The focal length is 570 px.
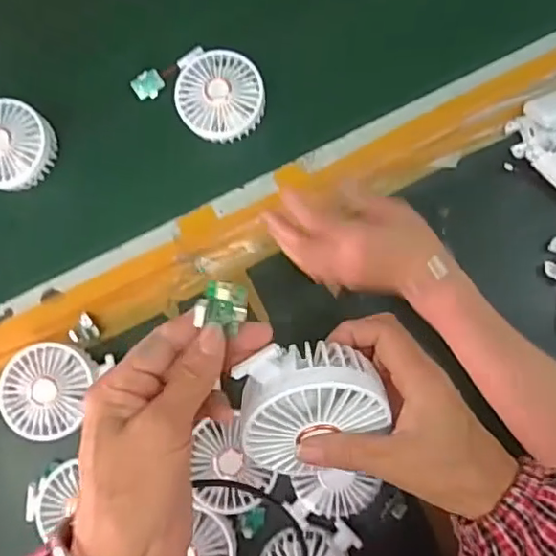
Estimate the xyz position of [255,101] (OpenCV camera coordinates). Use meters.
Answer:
(-0.021, -0.176, 0.559)

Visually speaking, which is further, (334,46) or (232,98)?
(334,46)

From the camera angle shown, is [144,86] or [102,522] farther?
[144,86]

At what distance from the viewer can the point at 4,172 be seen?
0.58 meters

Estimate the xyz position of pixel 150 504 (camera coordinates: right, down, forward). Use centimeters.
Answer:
(-5.6, 10.1, 26.3)

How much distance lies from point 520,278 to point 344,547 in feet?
1.03

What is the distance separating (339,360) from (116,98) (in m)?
0.41

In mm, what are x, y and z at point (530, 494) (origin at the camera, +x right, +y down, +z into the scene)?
(135, 115, 299)

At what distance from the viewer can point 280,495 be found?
1.761 feet

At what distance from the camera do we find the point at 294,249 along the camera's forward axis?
0.49 metres

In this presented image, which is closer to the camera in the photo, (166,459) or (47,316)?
(166,459)

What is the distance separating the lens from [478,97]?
563 mm

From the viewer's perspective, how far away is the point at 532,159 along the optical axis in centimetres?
56.3

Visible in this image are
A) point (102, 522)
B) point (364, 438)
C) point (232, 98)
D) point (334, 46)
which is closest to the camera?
point (102, 522)

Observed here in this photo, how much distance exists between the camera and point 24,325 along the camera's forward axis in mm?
593

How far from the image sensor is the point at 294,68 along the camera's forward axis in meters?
0.64

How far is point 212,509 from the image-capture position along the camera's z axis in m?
0.53

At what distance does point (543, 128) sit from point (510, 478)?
0.39 meters

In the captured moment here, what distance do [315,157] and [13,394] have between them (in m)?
0.37

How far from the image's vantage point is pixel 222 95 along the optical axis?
1.839 feet

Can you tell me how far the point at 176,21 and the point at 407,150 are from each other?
0.30 metres

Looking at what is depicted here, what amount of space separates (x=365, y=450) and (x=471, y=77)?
42.7 cm

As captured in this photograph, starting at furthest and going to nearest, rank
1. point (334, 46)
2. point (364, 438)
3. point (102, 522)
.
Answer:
point (334, 46)
point (364, 438)
point (102, 522)
